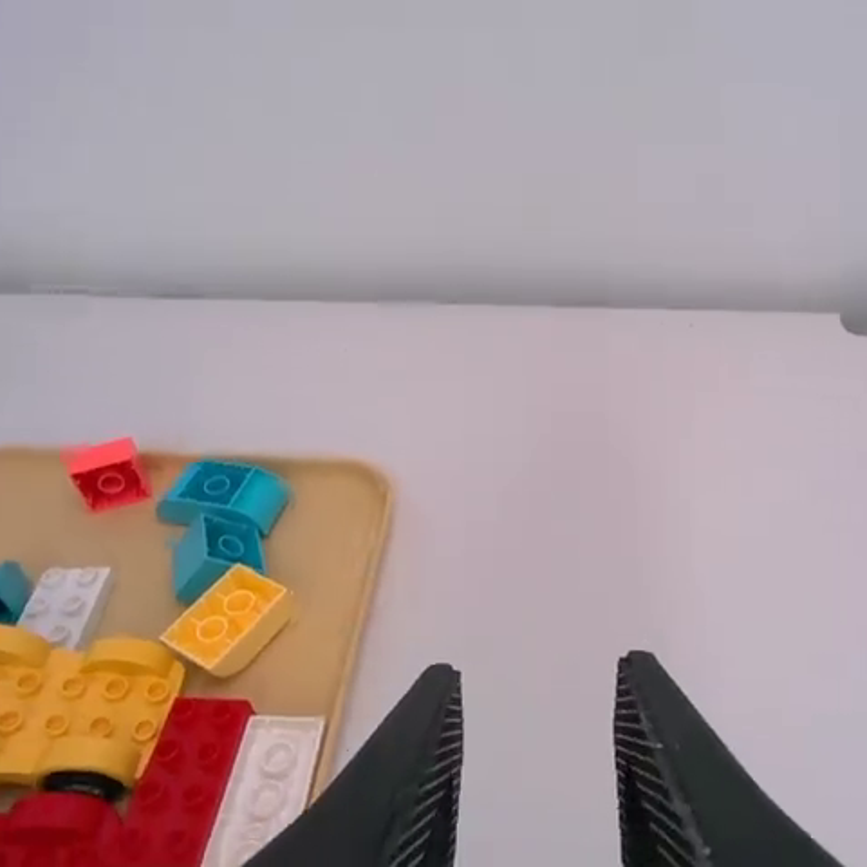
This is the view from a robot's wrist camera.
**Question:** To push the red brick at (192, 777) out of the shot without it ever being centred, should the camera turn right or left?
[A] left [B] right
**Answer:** B

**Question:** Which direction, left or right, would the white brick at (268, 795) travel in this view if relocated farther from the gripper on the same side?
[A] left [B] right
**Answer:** A

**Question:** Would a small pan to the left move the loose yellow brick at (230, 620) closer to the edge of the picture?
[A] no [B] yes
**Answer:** A

